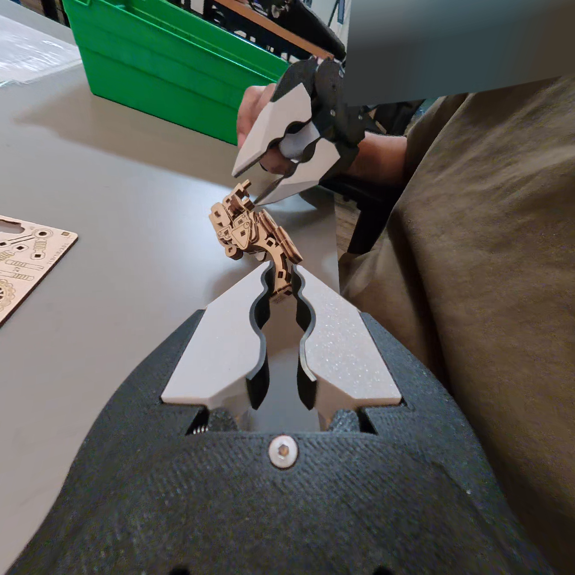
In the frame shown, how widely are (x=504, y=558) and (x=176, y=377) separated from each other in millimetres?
75

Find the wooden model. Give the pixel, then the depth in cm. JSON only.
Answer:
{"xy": [249, 233], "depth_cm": 15.0}

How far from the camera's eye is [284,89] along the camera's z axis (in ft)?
0.618

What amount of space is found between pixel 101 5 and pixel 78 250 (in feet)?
0.977

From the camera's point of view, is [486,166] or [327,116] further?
[327,116]

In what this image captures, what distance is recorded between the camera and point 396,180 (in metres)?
0.378

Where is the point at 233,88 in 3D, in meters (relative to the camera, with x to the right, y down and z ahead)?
(-0.075, -0.275, 0.333)

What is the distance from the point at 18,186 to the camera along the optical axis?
0.665ft

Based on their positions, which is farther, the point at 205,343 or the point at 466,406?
the point at 466,406

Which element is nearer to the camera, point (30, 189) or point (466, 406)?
point (466, 406)

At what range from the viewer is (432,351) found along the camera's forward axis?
7.02 inches

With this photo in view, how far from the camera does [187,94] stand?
1.111ft

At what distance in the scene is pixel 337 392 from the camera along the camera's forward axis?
0.217ft

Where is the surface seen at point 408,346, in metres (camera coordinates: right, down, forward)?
(0.095, 0.046, 0.189)

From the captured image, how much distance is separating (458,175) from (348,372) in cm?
22.8

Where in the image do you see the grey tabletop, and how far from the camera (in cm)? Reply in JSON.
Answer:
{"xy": [124, 193], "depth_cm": 24.3}

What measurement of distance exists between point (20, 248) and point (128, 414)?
194 millimetres

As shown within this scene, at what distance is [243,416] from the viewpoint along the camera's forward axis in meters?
0.151

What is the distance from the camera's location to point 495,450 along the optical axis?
0.124 metres

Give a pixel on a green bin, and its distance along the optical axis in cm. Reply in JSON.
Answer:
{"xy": [161, 62], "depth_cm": 30.8}
